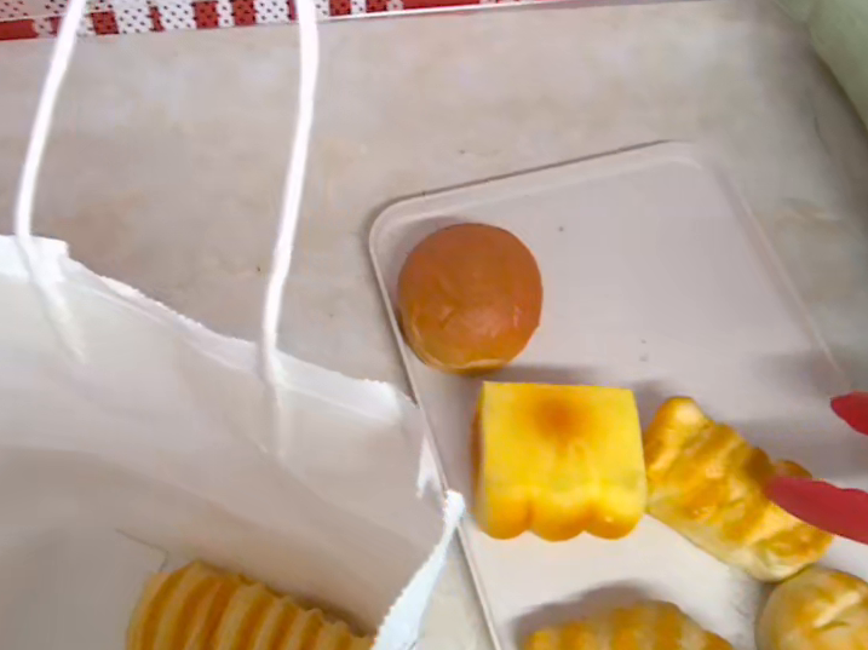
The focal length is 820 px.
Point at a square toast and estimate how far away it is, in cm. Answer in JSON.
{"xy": [555, 461], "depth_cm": 44.6}
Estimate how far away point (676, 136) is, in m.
0.615
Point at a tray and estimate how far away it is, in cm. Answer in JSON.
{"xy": [673, 205], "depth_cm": 58.8}
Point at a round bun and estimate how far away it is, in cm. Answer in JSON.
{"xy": [467, 298], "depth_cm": 49.3}
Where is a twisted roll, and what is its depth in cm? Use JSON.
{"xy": [729, 488], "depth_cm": 45.5}
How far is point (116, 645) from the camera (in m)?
0.442
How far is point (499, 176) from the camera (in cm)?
59.2
